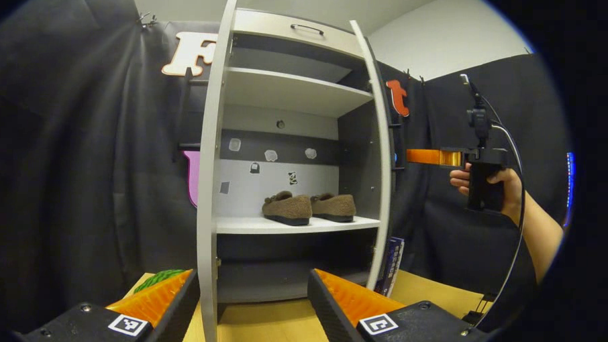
Query: Work out how much farther pixel (190, 206) lies from the camera than pixel (383, 232) does.
Result: 15.7 cm
Query: Say the depth of the shoe cabinet located at (294, 155).
Result: 80.8 cm
Query: Given 29 cm, is pixel (223, 264) nearer the camera than that? Answer yes or no.
Result: no
Query: Guess how far pixel (252, 328) is from the lens.
Result: 38.9 cm
Query: Checking: how far is pixel (265, 340) from my camera right now?
Result: 34.9 cm
